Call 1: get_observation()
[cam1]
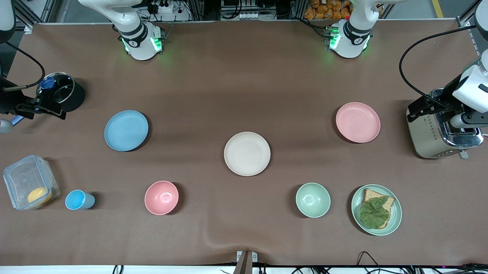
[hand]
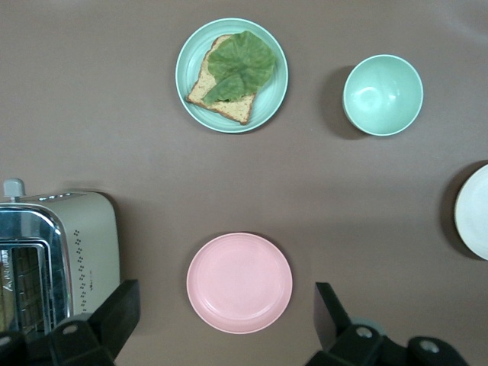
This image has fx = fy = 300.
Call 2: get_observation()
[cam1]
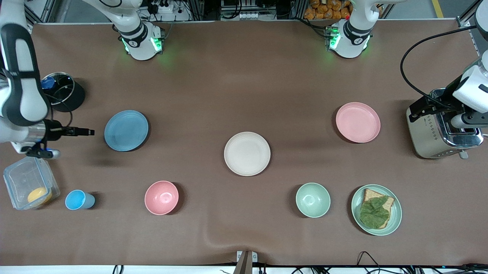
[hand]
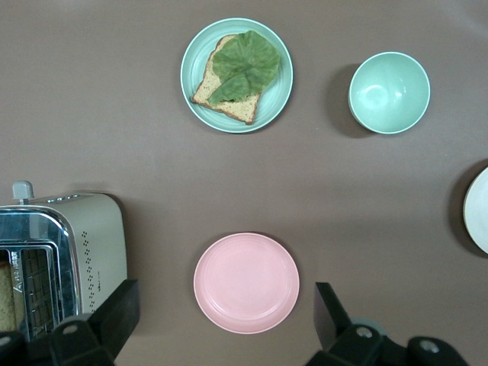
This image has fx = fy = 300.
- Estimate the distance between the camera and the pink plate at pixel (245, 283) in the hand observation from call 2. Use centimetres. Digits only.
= 57.2
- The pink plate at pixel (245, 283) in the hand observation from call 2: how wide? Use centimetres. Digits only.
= 20.1
